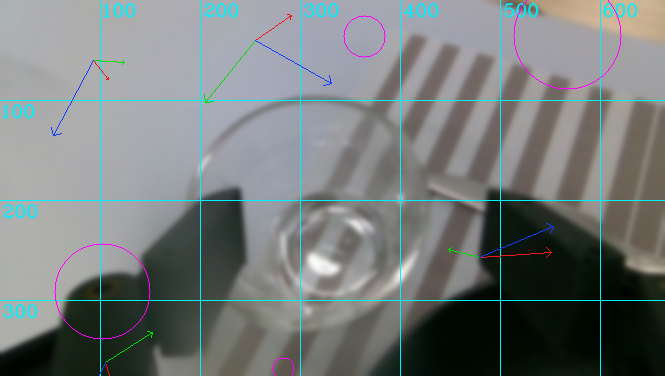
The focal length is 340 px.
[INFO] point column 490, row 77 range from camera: 210 mm.
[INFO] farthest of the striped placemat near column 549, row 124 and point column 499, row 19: Point column 499, row 19.
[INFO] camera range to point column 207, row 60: 241 mm.
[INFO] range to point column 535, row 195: 178 mm.
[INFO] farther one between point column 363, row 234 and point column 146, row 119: Point column 146, row 119.
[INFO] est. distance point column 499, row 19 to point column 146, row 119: 246 mm.
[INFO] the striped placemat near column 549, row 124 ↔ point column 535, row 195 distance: 46 mm.
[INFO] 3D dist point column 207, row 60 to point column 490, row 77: 190 mm.
